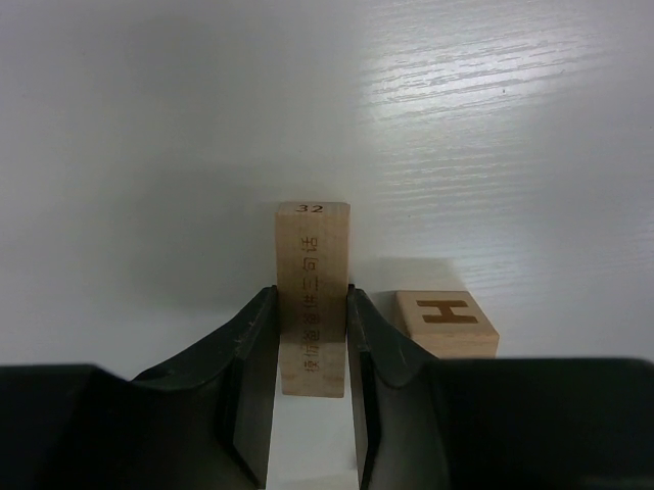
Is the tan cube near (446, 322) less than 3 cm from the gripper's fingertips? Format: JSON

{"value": false}

